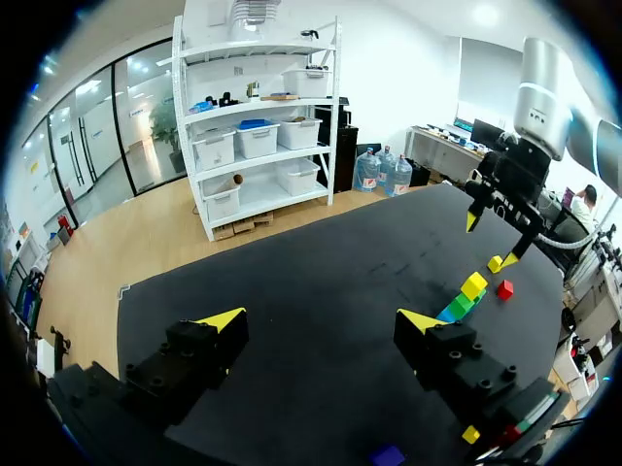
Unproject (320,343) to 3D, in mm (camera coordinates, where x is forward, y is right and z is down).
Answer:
(266, 0, 152)

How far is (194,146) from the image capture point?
1.105 metres

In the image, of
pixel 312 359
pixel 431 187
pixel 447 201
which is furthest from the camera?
pixel 431 187

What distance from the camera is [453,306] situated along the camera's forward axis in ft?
0.856

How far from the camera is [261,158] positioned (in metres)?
1.300

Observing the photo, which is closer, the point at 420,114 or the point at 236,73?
the point at 236,73

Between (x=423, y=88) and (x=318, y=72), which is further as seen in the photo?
(x=423, y=88)

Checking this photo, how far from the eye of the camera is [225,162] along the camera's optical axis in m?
1.211

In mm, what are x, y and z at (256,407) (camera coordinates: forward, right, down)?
(183, -82, 217)

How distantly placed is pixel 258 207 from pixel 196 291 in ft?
4.252

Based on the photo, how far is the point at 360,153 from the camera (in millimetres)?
2177

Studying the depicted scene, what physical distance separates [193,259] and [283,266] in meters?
1.289

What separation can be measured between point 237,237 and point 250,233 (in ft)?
0.352

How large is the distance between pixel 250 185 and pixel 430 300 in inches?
68.62

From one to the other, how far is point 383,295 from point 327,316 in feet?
0.347

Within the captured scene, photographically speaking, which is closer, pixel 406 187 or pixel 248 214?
pixel 248 214

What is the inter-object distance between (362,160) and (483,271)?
1.815 m

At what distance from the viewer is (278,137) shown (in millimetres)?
1466

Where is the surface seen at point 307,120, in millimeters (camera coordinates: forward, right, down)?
(1355, -95, -872)

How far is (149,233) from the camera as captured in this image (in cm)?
148.0

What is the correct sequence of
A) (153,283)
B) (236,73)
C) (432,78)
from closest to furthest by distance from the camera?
(153,283) < (236,73) < (432,78)

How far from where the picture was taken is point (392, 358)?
24.5 centimetres

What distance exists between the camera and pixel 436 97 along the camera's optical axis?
82.92 inches
